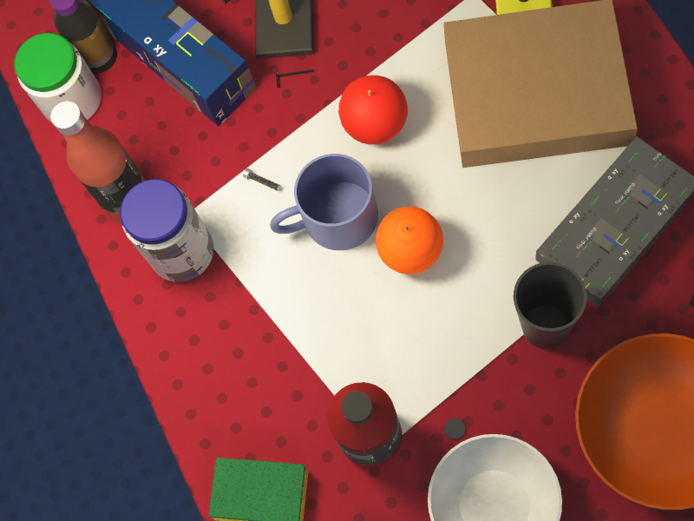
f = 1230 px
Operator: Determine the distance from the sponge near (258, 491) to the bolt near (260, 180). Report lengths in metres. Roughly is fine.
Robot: 0.4 meters.
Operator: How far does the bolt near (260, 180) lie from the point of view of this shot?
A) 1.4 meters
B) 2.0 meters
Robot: A) 1.4 meters
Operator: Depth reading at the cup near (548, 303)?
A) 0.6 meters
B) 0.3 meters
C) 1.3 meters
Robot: C) 1.3 meters
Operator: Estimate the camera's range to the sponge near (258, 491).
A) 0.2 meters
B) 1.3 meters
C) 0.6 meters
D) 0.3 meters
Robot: B) 1.3 meters
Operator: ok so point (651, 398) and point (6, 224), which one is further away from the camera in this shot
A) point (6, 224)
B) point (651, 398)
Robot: A) point (6, 224)
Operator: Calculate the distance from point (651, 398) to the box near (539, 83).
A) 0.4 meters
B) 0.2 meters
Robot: A) 0.4 meters
